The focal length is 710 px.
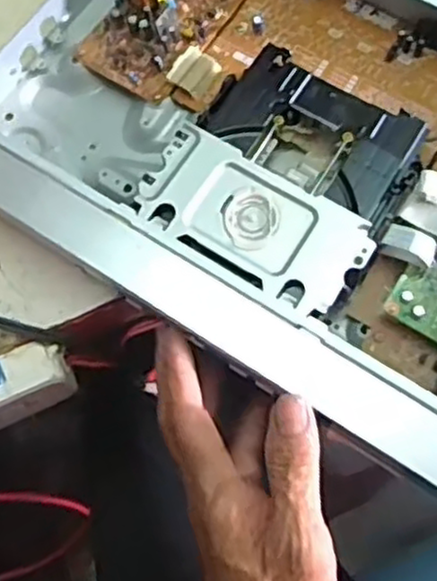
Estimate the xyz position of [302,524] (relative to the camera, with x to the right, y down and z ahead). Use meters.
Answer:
(0.039, 0.104, 0.342)

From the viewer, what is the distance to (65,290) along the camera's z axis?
1.509 ft

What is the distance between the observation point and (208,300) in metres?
0.401

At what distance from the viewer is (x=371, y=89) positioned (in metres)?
0.463

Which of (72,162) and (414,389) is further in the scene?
(72,162)

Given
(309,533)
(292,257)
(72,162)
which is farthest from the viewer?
(72,162)

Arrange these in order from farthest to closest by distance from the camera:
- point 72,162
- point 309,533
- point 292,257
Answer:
point 72,162, point 292,257, point 309,533

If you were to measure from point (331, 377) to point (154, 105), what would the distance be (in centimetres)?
22.2

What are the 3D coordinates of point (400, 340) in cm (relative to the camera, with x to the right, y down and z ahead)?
(10.7, 2.9, 41.8)

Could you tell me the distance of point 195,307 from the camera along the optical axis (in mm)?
400

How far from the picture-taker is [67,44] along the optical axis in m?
0.506

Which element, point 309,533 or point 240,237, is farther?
point 240,237

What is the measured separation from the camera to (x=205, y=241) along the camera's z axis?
0.413 meters

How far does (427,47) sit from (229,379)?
0.845 ft

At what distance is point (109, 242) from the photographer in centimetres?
41.6

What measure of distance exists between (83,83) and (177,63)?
0.244 ft

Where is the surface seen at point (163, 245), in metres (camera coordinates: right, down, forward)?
(-0.031, -0.027, 0.413)

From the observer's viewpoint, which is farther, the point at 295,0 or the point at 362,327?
the point at 295,0

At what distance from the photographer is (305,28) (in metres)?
0.480

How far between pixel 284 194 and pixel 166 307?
0.094m

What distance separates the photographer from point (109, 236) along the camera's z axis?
16.40 inches

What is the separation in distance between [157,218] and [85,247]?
0.143ft

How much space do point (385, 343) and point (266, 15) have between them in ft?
0.801
